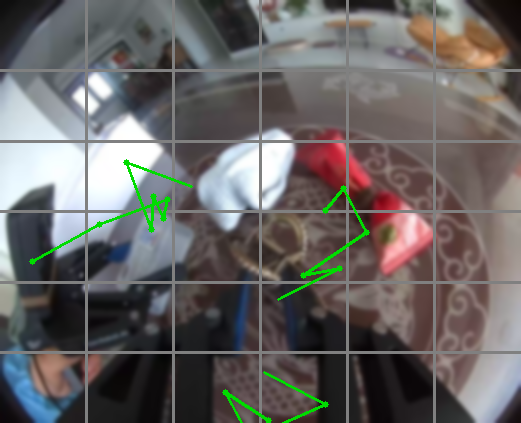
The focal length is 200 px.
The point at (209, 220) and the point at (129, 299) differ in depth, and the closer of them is the point at (129, 299).
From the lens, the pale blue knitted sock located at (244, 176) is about 14 cm away.
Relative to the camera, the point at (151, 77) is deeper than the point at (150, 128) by 255 cm.
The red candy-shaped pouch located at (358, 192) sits 12 cm from the camera.
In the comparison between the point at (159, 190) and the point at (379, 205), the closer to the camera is the point at (379, 205).
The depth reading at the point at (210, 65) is 287 cm.
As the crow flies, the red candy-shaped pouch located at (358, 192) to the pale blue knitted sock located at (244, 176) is 8 cm.
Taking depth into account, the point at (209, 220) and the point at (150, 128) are 43 cm apart.
